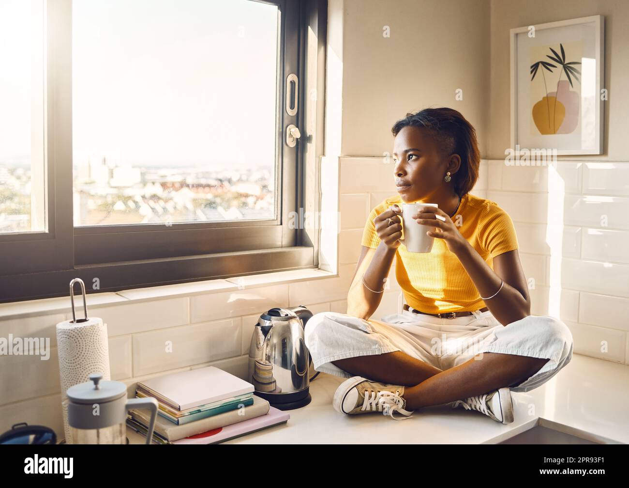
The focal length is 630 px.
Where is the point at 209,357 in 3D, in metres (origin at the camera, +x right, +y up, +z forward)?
(-0.30, -0.32, 1.78)

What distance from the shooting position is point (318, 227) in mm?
2092

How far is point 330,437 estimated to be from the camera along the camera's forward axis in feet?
5.01

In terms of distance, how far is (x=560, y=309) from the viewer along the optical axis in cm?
231

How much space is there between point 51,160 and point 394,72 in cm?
117

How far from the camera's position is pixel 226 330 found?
5.92ft

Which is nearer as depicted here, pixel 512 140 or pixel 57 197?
pixel 57 197

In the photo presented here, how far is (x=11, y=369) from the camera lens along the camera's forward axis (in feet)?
4.71

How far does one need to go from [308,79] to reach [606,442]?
1367mm

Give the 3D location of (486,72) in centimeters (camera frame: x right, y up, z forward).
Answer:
(68, 68, 248)

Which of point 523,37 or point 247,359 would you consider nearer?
point 247,359

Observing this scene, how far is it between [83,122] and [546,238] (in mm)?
1655

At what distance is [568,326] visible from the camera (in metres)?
2.31

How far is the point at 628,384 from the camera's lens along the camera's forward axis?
6.46 feet

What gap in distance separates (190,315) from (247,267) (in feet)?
0.95

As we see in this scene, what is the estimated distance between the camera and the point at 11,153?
1531mm

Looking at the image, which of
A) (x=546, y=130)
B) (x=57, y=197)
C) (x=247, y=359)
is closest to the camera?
(x=57, y=197)

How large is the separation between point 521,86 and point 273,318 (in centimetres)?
138

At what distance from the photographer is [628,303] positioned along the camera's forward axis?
83.9 inches

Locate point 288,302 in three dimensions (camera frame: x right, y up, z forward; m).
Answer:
(-0.08, -0.18, 1.93)

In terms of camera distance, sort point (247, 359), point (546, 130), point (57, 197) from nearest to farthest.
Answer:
point (57, 197) < point (247, 359) < point (546, 130)

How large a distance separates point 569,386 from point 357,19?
1.34 meters

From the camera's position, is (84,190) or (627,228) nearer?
(84,190)
